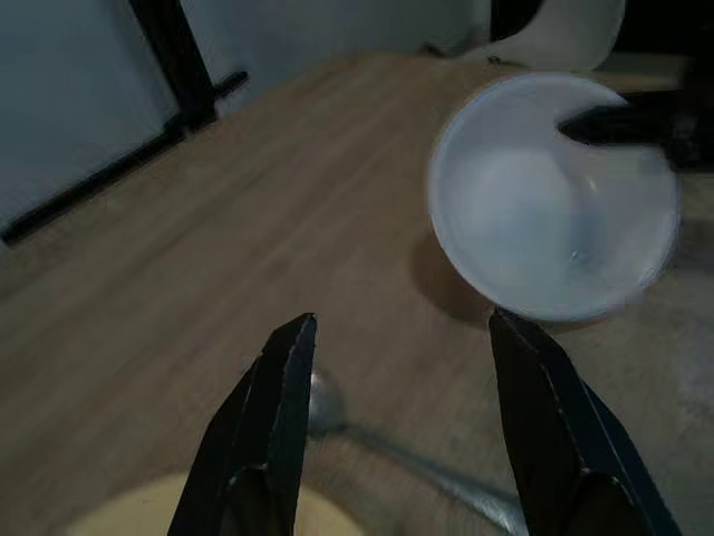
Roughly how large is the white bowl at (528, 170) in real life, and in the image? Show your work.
Actual size ≈ 14.7 cm
Edge pixels: (475, 98), (626, 301)
Apparent size = √((626 - 475)² + (301 - 98)²) = 253 px
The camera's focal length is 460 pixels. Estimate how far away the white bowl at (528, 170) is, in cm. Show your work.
Distance from the camera = focal length · actual size / apparent size = 460 · 14.7 / 253 = 26.7 cm
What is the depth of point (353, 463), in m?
0.226
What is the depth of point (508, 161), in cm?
29.5
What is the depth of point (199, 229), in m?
0.405
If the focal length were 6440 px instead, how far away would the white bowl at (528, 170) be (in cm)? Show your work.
Distance from the camera = focal length · actual size / apparent size = 6440 · 14.7 / 253 = 374.2 cm
